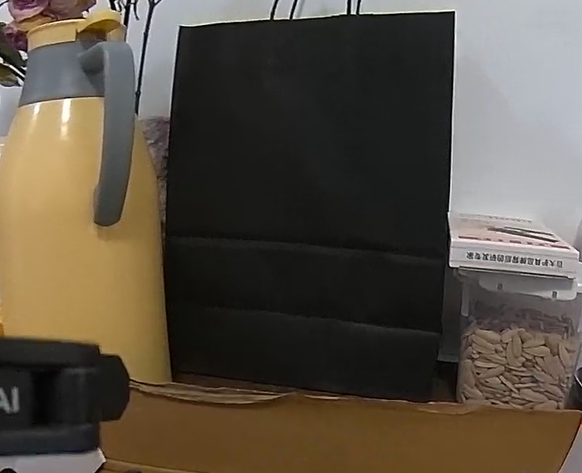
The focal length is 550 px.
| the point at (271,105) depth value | 46.6 cm |
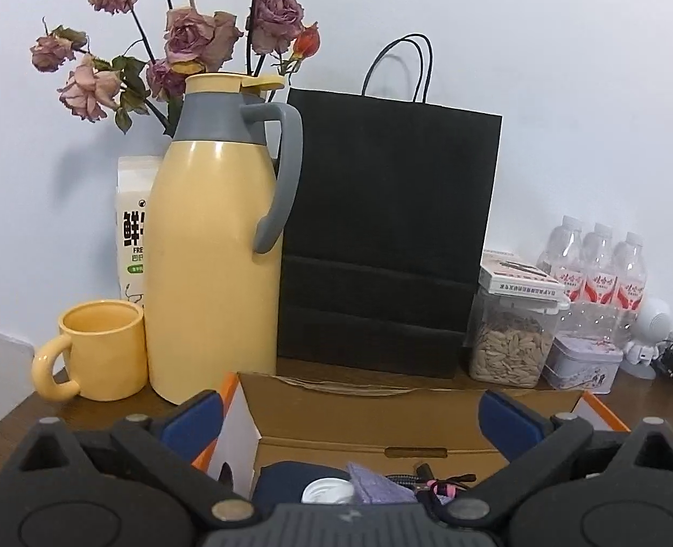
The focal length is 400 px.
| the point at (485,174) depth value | 42.3 cm |
